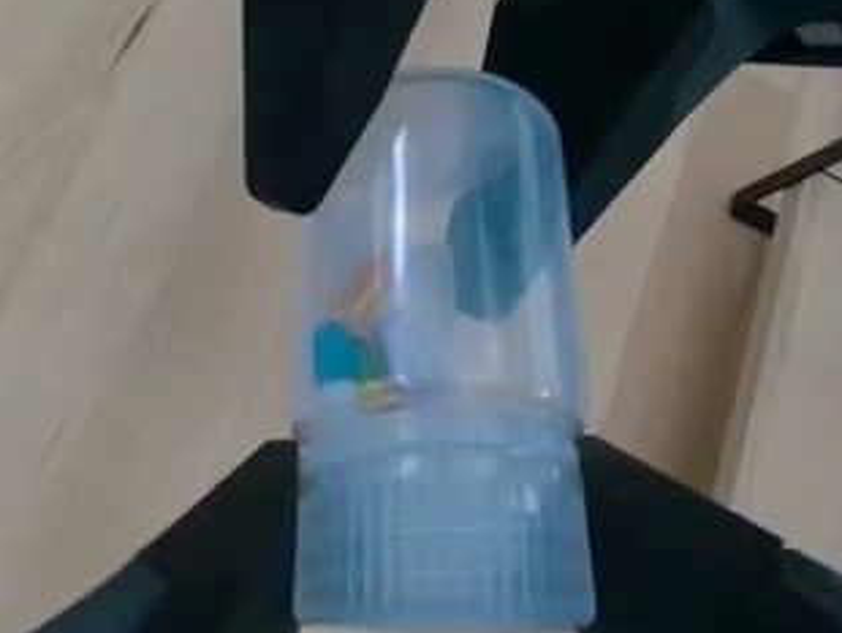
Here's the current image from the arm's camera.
The bottle at pixel (438, 351) is roughly 32 mm across.
The bottle at pixel (438, 351) appears at a camera distance of 93 mm.
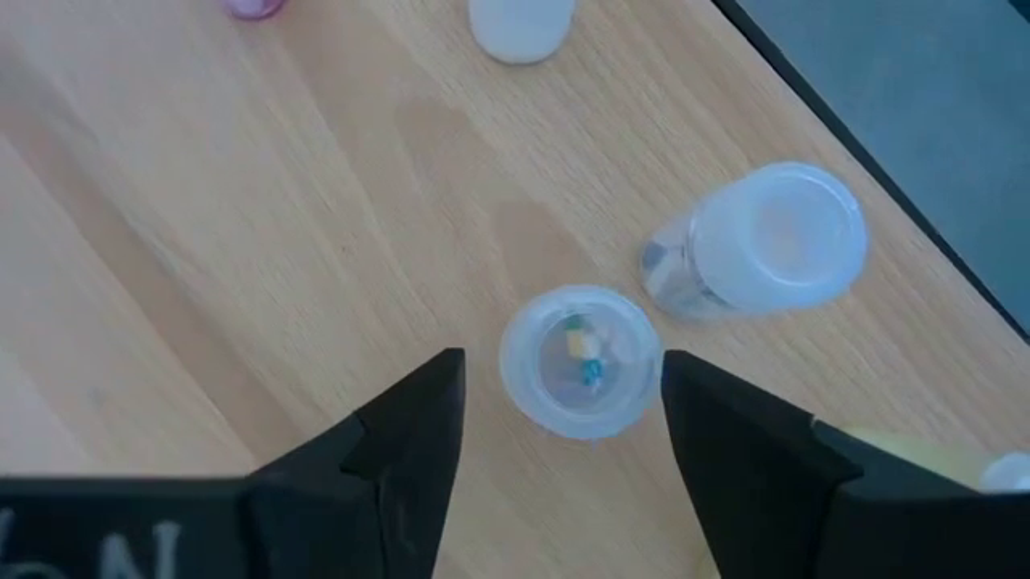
The small whitish medicine bottle at pixel (760, 254) is roughly 30 mm across.
The small whitish medicine bottle at pixel (760, 254) appears at a camera distance of 109 mm.
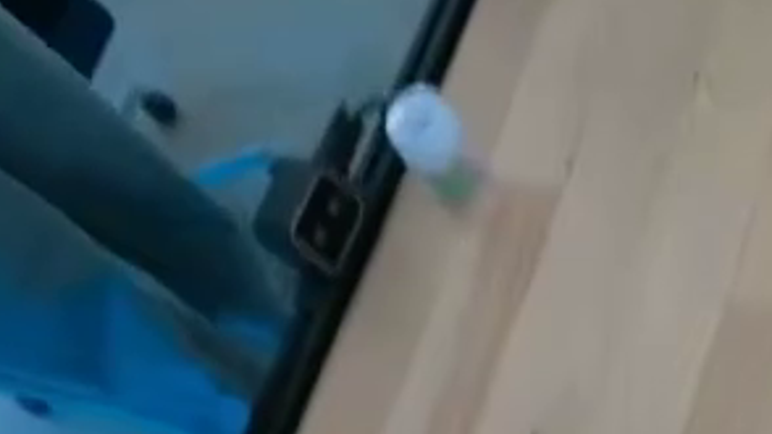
The small whitish medicine bottle appears at a camera distance of 411 mm.
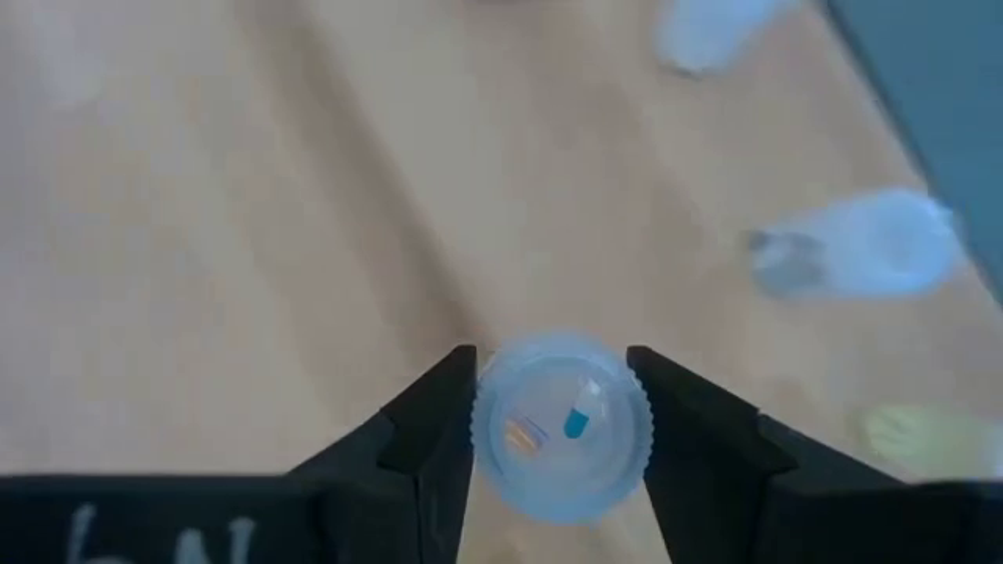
The white bottle at pixel (872, 248) appears at a camera distance of 151 mm.
